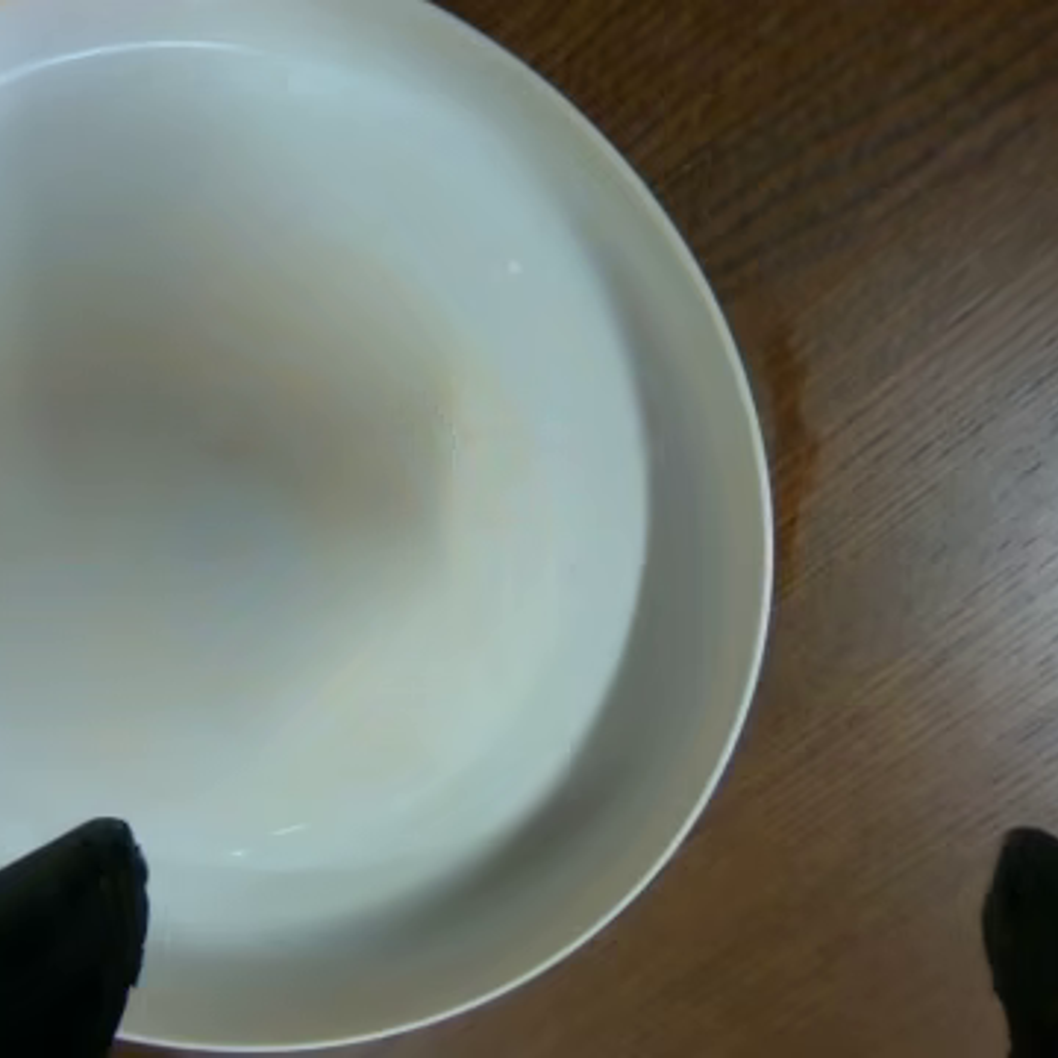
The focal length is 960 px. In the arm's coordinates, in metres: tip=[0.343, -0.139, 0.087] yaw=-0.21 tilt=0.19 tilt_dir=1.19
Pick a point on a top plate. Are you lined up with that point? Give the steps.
Top plate: at (189, 504)
Going straight down, the gripper lands at: (547, 590)
Offset right in the image ≈ -0.068 m
Offset up in the image ≈ 0.017 m
Image right, in the arm's axes = (cos(yaw), sin(yaw)) = (cos(-0.21), sin(-0.21)) = (0.978, -0.208)
Image up, in the arm's axes = (-sin(yaw), cos(yaw)) = (0.208, 0.978)
Move = offset right × image right + offset up × image up = -0.068 × (0.978, -0.208) + 0.017 × (0.208, 0.978) = (-0.063, 0.031) m
New position = tip + move = (0.343, -0.139) + (-0.063, 0.031) = (0.280, -0.108) m
Length of the move = √((-0.063)² + 0.031²) = 0.070 m
Lined up (within 0.02 m)? 0.070 ≥ 0.02, so no
